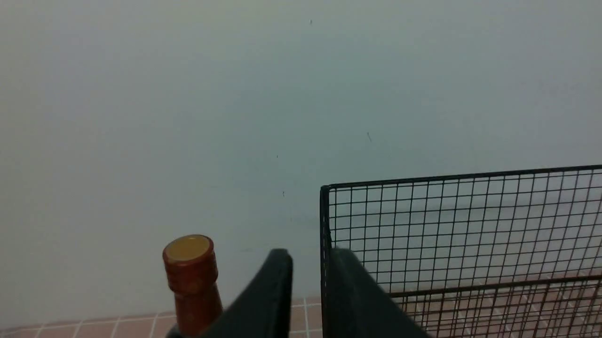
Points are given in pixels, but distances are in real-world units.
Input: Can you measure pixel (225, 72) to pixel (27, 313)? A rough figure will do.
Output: 41 centimetres
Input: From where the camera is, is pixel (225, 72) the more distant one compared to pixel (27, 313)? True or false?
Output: False
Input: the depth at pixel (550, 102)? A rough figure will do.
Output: 49 centimetres
